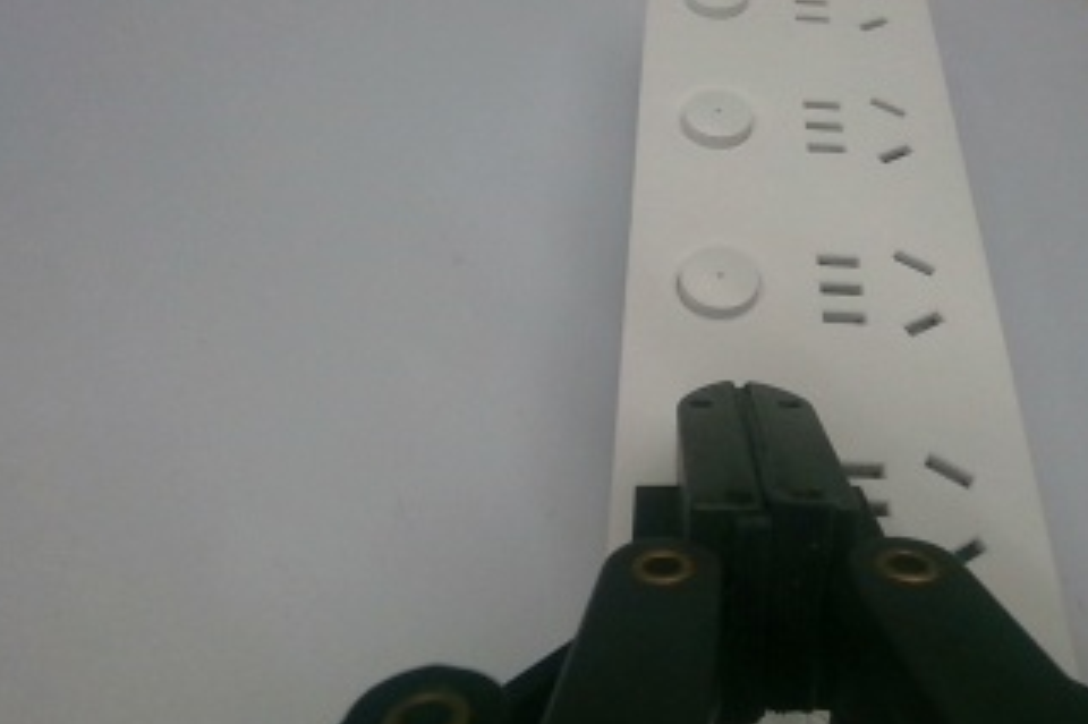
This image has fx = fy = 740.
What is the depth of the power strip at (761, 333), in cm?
13.0
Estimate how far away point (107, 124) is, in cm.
18.9
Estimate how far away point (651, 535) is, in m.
0.08
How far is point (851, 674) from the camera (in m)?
0.07
